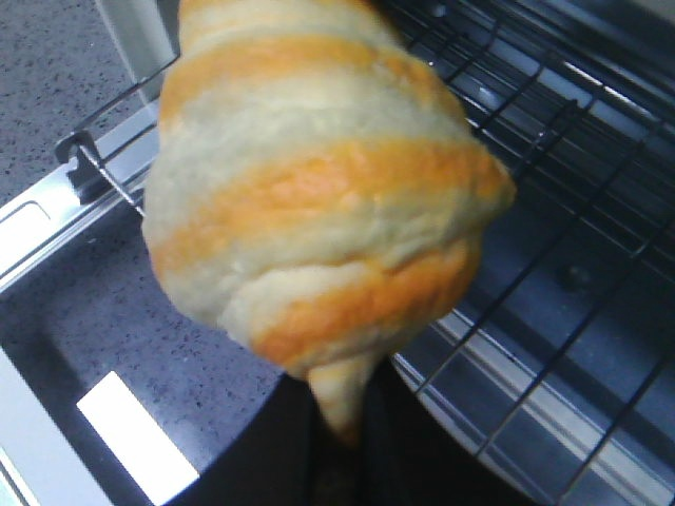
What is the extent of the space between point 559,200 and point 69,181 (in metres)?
0.230

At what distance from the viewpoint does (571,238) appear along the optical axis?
0.236m

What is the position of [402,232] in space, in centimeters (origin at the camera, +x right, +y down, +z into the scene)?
(1.1, -0.2, 9.0)

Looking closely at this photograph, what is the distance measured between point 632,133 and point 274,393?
0.795 feet

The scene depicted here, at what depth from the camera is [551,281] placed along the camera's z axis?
0.742ft

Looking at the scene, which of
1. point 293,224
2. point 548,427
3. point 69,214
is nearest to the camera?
point 293,224

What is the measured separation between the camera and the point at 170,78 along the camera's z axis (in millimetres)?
107

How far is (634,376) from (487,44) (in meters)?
0.181

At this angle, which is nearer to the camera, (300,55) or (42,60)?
(300,55)

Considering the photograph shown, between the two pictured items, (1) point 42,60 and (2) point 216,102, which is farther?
(1) point 42,60

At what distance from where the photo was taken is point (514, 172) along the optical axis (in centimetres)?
25.5

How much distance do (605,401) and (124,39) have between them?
0.762ft

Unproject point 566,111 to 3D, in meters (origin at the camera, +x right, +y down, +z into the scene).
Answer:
(0.115, -0.067, 0.266)

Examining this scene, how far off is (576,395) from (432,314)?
0.130 meters

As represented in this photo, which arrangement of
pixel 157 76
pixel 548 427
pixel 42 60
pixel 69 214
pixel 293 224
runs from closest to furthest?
pixel 293 224 → pixel 548 427 → pixel 157 76 → pixel 69 214 → pixel 42 60

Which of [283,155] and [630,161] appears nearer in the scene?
[283,155]

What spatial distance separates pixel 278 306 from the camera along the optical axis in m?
0.088

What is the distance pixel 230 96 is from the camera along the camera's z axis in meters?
0.096

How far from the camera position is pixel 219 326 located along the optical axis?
10.0 centimetres

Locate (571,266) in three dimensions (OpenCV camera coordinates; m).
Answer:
(0.102, 0.011, 0.230)

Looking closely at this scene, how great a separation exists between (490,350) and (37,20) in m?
0.356

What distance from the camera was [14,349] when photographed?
0.214 m

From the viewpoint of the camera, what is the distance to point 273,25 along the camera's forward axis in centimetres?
10.1
